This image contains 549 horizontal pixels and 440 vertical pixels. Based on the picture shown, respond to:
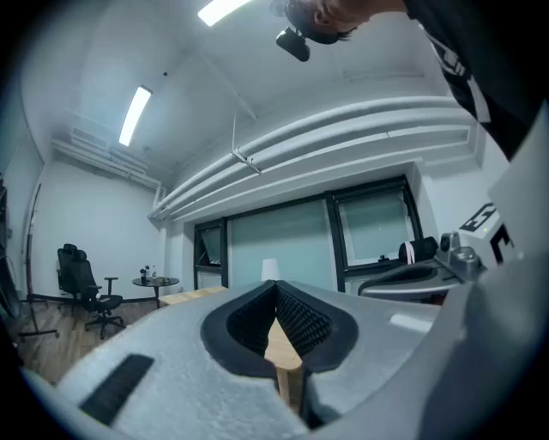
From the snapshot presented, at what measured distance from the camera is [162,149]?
2.02m

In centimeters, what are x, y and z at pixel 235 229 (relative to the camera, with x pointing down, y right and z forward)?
(20.7, -65.0, 205.3)

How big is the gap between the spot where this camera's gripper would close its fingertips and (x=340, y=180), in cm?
130.9

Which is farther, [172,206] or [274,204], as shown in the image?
[172,206]

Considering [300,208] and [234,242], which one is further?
[234,242]

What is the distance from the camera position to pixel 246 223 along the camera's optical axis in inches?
77.66

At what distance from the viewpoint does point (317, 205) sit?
1527mm

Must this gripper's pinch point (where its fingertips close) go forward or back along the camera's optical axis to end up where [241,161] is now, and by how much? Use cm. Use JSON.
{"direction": "forward", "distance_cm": 100.5}

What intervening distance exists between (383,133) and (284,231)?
60.07 inches

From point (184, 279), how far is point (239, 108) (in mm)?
3202

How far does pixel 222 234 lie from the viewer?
2046 millimetres

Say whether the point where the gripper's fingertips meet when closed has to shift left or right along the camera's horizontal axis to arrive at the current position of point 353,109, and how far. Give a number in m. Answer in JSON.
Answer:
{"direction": "right", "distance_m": 0.527}

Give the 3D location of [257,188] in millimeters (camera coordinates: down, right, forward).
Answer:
(-351, -219, 1570)

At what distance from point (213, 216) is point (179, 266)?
1338 mm

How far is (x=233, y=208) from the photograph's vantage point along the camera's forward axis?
1748 mm

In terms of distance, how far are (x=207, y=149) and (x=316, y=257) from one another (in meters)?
2.65

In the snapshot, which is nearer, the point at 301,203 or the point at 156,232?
the point at 301,203

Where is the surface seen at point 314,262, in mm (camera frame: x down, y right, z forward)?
(524, 447, 1422)

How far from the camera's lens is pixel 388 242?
1097 millimetres

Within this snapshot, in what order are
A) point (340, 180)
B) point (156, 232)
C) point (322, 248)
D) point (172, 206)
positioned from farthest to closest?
1. point (156, 232)
2. point (172, 206)
3. point (322, 248)
4. point (340, 180)

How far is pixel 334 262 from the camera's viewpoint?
4.298 ft

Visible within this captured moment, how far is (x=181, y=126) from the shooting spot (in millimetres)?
1693

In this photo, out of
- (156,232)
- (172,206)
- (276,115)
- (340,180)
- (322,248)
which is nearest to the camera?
(340,180)

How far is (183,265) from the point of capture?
2.15 m

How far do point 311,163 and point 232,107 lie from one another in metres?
1.58

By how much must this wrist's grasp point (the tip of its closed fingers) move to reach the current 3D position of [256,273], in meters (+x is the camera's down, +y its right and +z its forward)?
(0.740, -0.269, 1.619)

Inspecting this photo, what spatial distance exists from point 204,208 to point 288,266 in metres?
1.62
